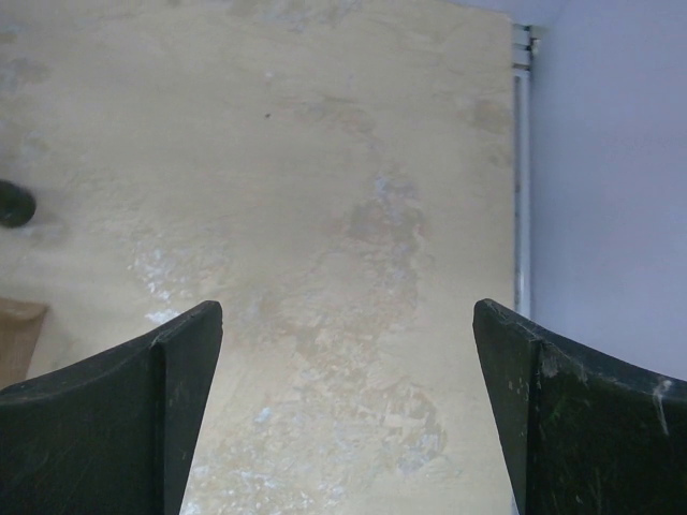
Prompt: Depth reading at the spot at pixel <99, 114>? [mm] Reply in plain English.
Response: The distance between the camera and the spot at pixel <99, 114> comes out to 421 mm.

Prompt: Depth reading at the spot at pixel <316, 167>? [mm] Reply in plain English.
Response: The distance between the camera and the spot at pixel <316, 167> comes out to 445 mm.

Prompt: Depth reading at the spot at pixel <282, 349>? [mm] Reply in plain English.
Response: The distance between the camera and the spot at pixel <282, 349> comes out to 402 mm.

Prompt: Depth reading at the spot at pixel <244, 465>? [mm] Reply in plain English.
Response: The distance between the camera and the spot at pixel <244, 465> comes out to 376 mm.

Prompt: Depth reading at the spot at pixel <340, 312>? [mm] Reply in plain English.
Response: The distance between the camera and the spot at pixel <340, 312> comes out to 417 mm.

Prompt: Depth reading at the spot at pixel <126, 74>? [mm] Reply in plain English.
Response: The distance between the camera and the spot at pixel <126, 74> comes out to 434 mm.

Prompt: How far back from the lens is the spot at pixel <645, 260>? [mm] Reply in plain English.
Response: The spot at pixel <645, 260> sits 347 mm from the camera.

